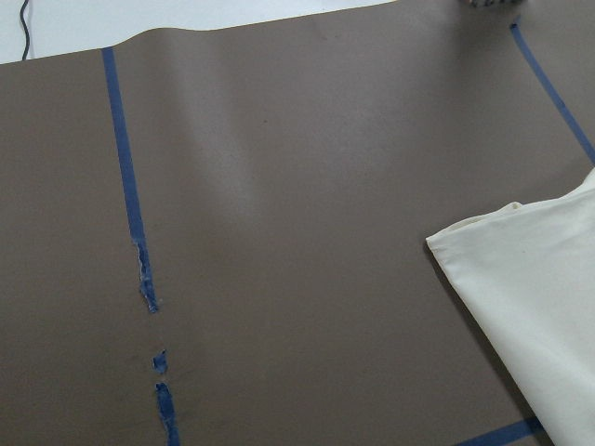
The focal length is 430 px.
pixel (126,347) depth value = 11.6 inches
straight-line distance pixel (444,340) to pixel (96,56) = 15.2 inches
closer to camera (pixel (478,289) vs pixel (96,56)) = Pixel (478,289)
pixel (385,236) to pixel (126,347) straight line = 8.1 inches
